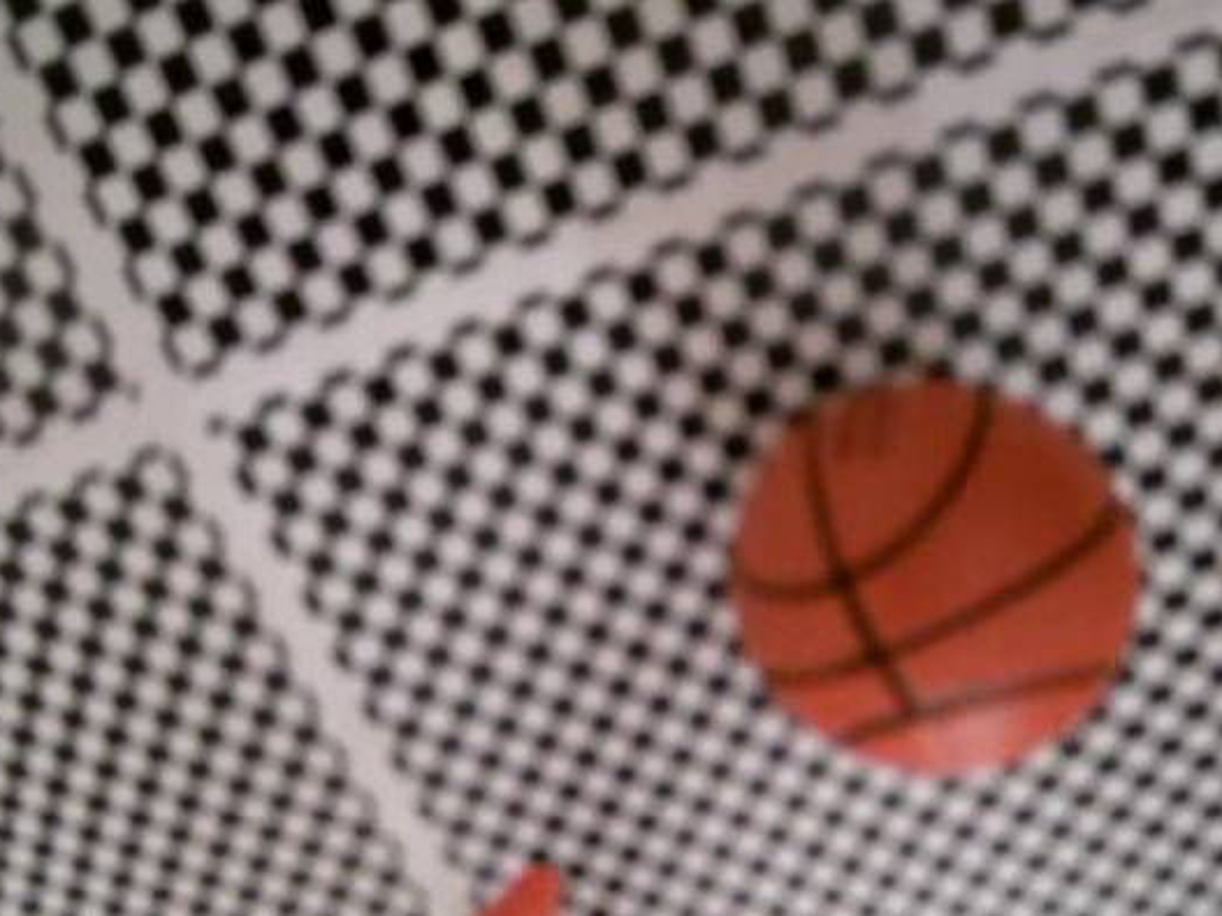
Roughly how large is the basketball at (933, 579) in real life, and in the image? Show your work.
Actual size ≈ 5.1 cm
Edge pixels: (873, 754), (998, 395)
Apparent size = √((998 - 873)² + (754 - 395)²) = 380 px
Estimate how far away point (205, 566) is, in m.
0.156
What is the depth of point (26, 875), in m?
0.177
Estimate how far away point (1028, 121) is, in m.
0.132
